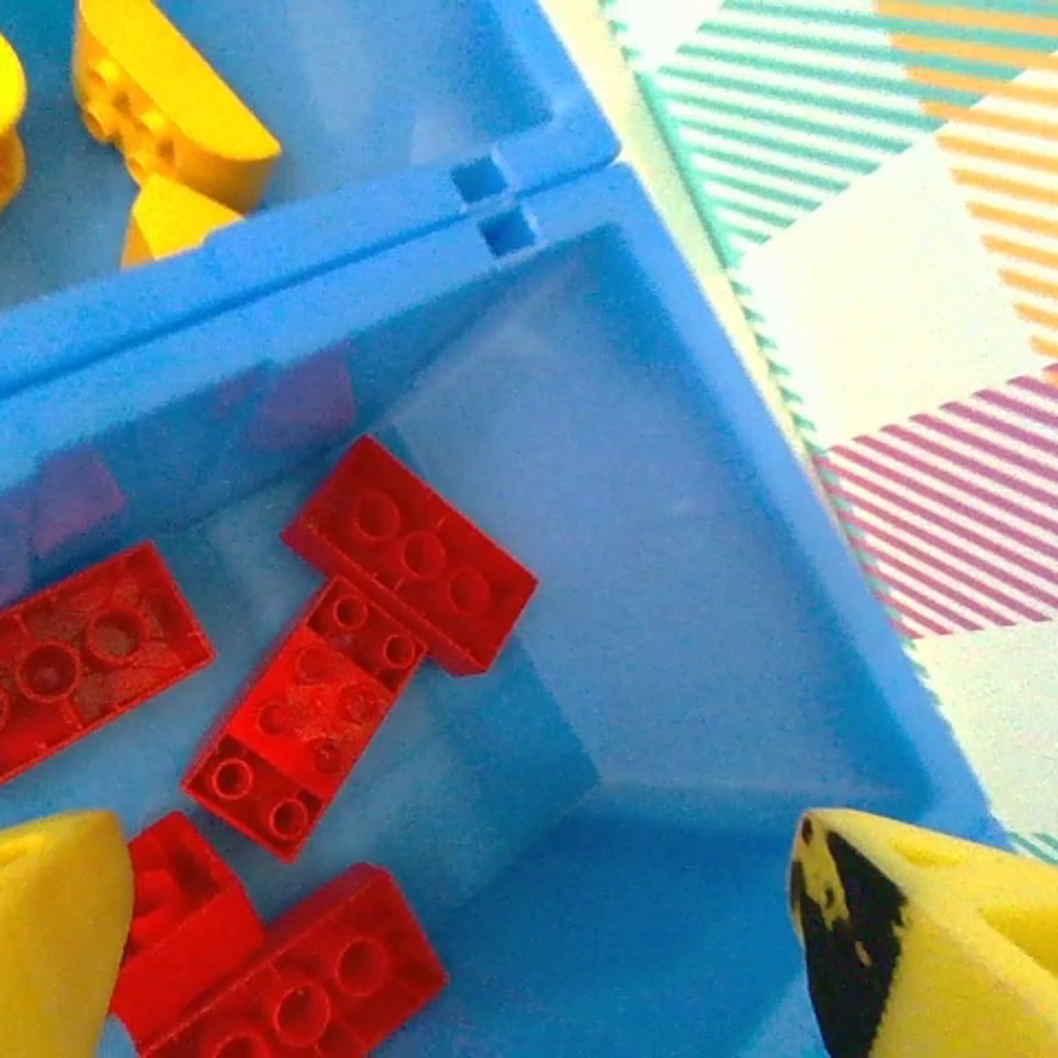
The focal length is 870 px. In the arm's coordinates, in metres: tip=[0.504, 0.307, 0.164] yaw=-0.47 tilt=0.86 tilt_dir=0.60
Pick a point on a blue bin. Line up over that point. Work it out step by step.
Blue bin: pixel (195, 287)
Going straight down, the gripper lands at: (199, 817)
Error right in the image ~ -0.026 m
Error up in the image ~ 0.078 m
Image right, in the arm's axes = (cos(yaw), sin(yaw)) = (cos(-0.47), sin(-0.47)) = (0.892, -0.453)
Image up, in the arm's axes = (-sin(yaw), cos(yaw)) = (0.453, 0.892)
Move = error right * image right + error up * image up = -0.026 * (0.892, -0.453) + 0.078 * (0.453, 0.892) = (0.012, 0.081) m
Goal = tip + move = (0.504, 0.307) + (0.012, 0.081) = (0.516, 0.388) m
Length of the move = sqrt(0.012**2 + 0.081**2) = 0.082 m
Lined up before the move (within 0.02 m)? 0.082 >= 0.02, so no
